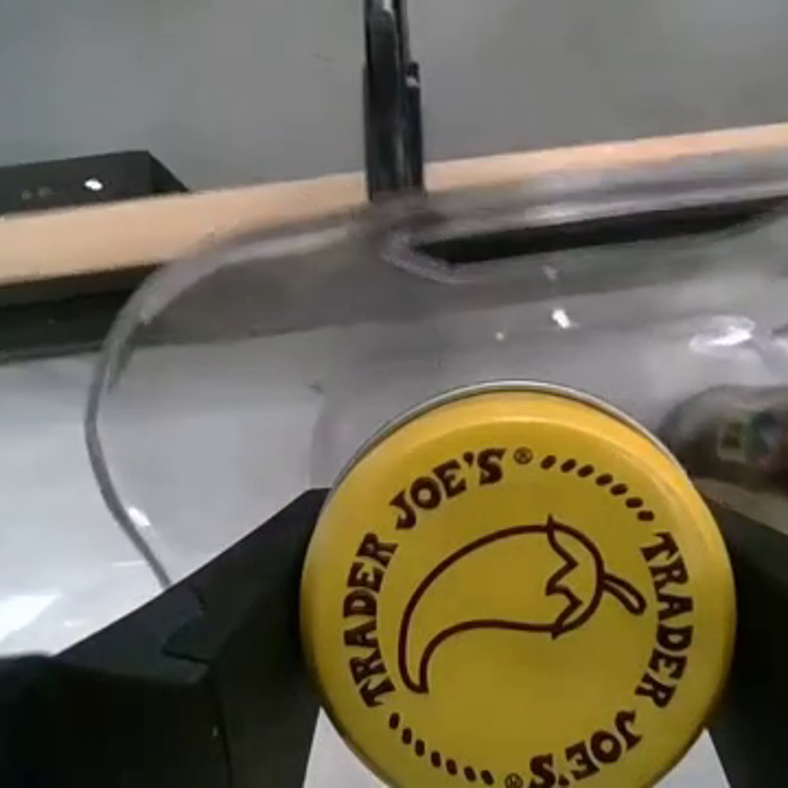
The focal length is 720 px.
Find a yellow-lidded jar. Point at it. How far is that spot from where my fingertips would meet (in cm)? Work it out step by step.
Where the fingertips would meet: at (504, 516), depth ≈ 10.9 cm
Yellow-lidded jar: at (517, 589), depth ≈ 7.8 cm
Ahead = object depth − fingertip depth = 7.8 − 10.9 = -3.1 cm
Right of the fingertips ≈ -0.1 cm
Down from the fingertips ≈ 0.3 cm
Total distance = √(ahead² + right² + down²) = √((-3.1)² + (-0.1)² + 0.3²) = 3.1 cm
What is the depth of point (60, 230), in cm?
21.8
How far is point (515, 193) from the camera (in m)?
0.210
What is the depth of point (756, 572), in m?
0.077
